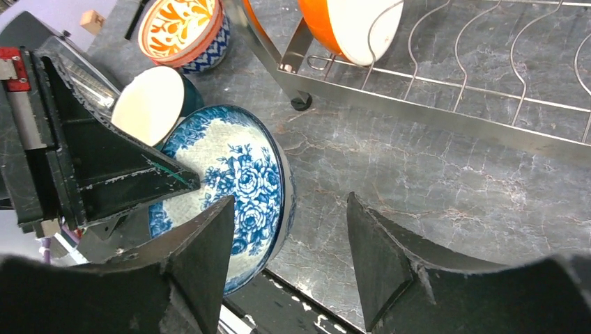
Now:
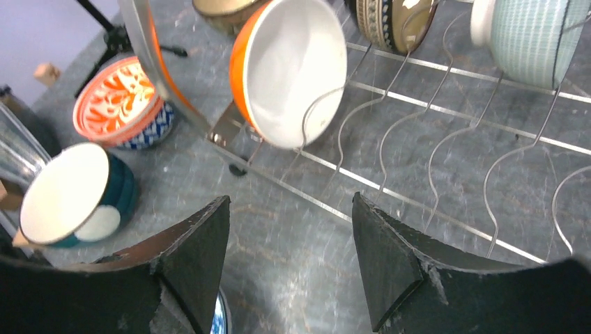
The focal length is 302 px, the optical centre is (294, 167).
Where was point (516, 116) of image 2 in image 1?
out of view
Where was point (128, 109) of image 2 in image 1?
[183, 36]
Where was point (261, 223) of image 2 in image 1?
[327, 122]
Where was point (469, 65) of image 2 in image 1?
out of view
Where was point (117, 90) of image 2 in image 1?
[172, 19]
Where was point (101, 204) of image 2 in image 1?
[181, 116]
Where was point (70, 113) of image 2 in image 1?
[124, 54]
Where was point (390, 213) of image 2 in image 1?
[452, 97]
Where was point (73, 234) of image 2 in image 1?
[162, 142]
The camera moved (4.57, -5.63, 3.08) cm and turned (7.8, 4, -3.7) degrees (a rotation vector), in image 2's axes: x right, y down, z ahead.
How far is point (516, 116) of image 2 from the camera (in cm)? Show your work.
Match in image 1: out of view, so can't triangulate
Depth ~ 26.4 cm
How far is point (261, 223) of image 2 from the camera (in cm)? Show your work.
Match in image 1: (327, 122)
Lens distortion: small
Without the rotation = (327, 122) rotated by (-7.8, -4, 3.7) degrees = (307, 165)
Parallax in y = 165 - 223 = -58 px
Pixels from centre = 165 - 167 = -2 px
Depth = (focal length * move down - pixels from centre * move ahead) / parallax = (302 * (-5.63) - (-2) * 3.08) / (-58) = (-1700.26 - (-6.16)) / (-58) = -1694.1 / (-58) = 29.2 cm
